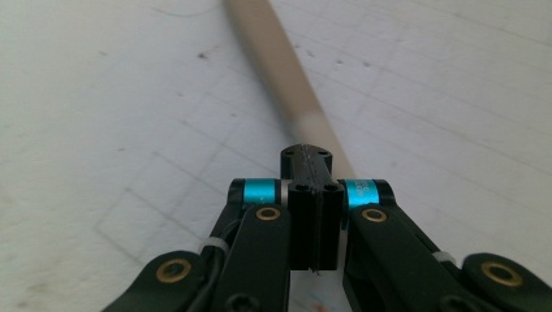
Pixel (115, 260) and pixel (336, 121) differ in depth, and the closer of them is pixel (115, 260).
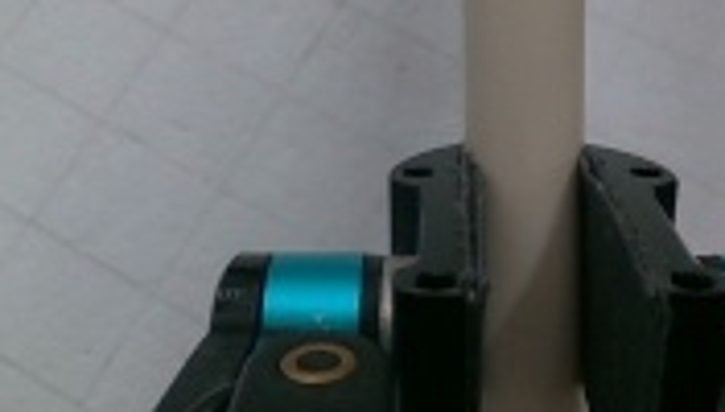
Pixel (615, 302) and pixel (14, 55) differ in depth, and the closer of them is pixel (615, 302).
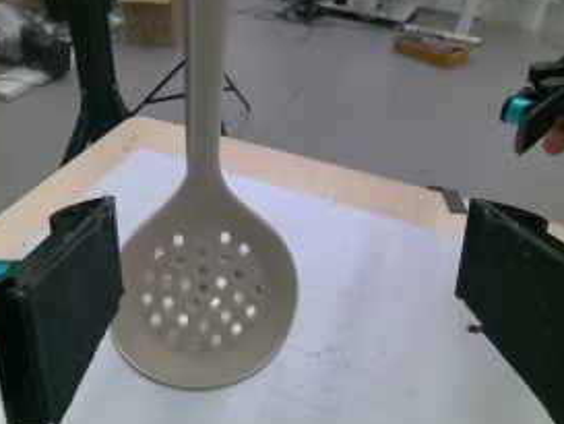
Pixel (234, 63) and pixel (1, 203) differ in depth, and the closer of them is pixel (1, 203).
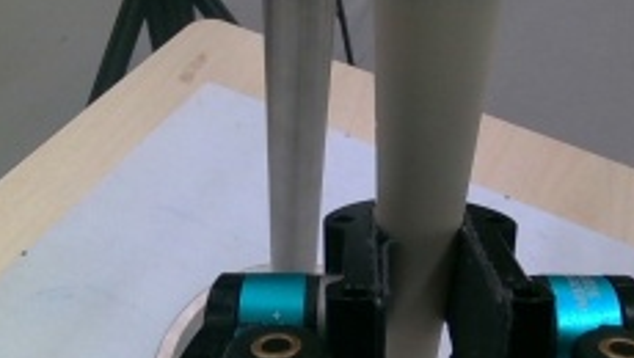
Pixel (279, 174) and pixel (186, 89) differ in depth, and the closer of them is pixel (279, 174).
